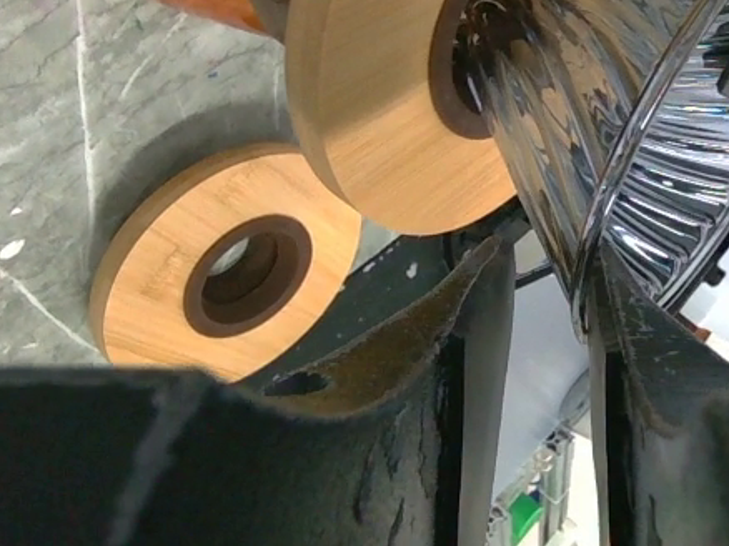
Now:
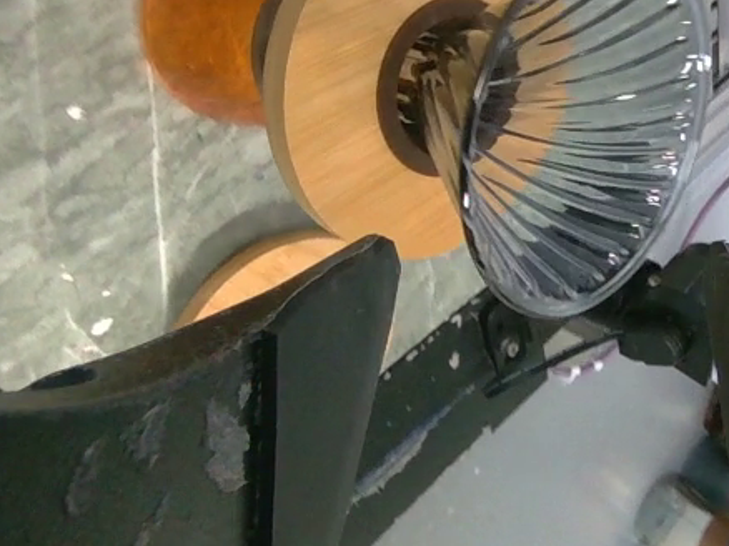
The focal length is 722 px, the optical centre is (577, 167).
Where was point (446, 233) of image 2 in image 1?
[471, 204]
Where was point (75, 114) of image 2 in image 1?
out of view
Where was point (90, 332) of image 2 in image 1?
out of view
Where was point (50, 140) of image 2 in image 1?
out of view
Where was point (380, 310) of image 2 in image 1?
on the gripper
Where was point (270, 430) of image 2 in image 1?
on the gripper
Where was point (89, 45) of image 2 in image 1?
out of view
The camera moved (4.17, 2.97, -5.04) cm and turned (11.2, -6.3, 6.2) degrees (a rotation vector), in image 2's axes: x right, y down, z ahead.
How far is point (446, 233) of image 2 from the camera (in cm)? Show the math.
Same point in image 1: (471, 204)
Lens distortion: small
With the camera's turn undone = (471, 204) rotated by (-11.2, 6.3, -6.2) degrees = (562, 355)
Disparity in y = 355 − 233 = 122 px
Pixels from centre = 355 − 167 = 188 px
Depth = (focal length × move down − pixels from centre × move ahead) ÷ disparity = (722 × 2.97 − 188 × (-5.04)) ÷ 122 = (2144.34 − (-947.52)) ÷ 122 = 3091.86 ÷ 122 = 25.3 cm
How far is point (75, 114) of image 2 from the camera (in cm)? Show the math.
Same point in image 1: out of view, so can't triangulate
Estimated depth ≈ 27.9 cm
